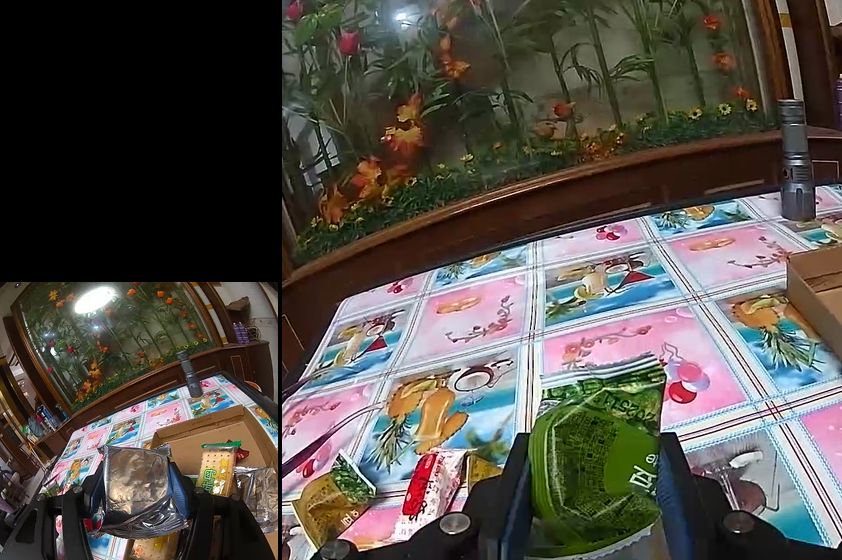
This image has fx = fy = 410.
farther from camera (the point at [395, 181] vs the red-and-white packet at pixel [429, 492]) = the point at [395, 181]
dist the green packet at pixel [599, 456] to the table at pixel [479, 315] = 34 cm
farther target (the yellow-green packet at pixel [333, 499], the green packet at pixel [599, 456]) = the yellow-green packet
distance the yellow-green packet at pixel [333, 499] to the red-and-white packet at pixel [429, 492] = 7 cm
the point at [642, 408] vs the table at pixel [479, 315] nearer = the point at [642, 408]
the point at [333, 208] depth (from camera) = 121 cm
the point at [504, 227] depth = 125 cm
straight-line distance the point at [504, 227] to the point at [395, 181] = 39 cm
